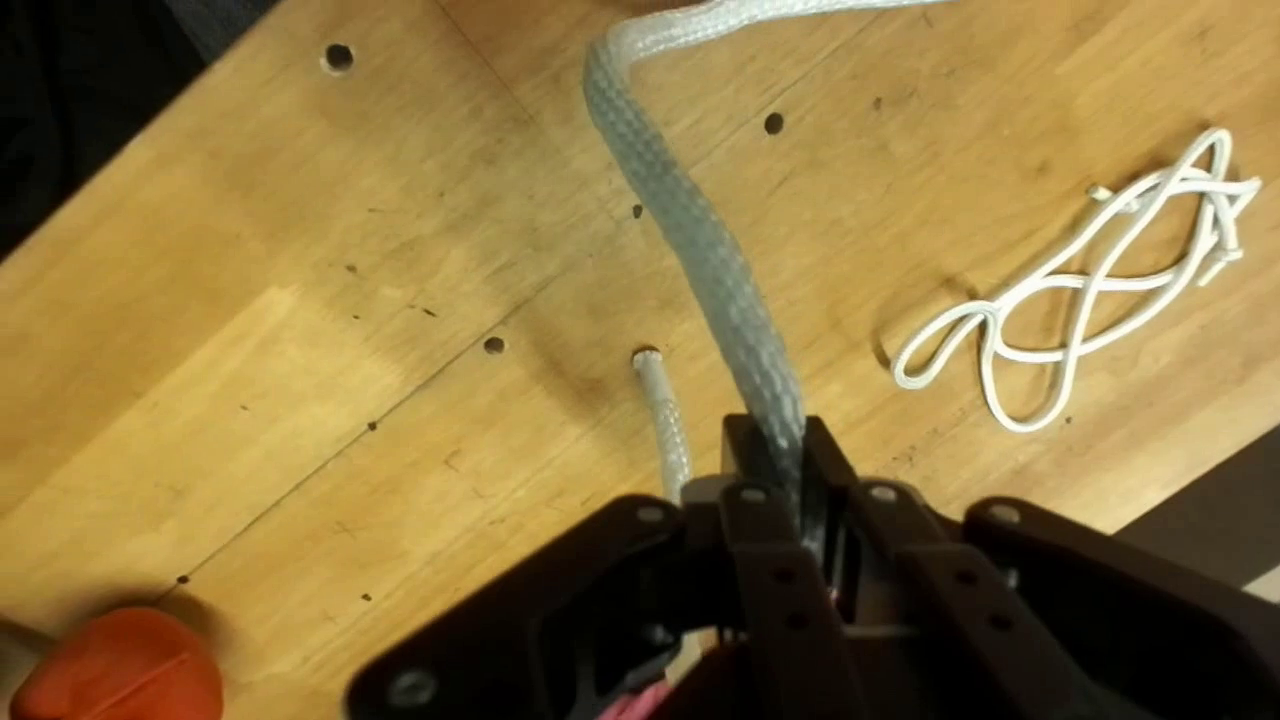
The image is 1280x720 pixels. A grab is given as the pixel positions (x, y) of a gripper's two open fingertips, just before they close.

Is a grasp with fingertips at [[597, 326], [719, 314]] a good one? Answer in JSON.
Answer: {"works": false, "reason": "misses"}

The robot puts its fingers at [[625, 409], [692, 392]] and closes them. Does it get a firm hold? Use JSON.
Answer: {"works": true}

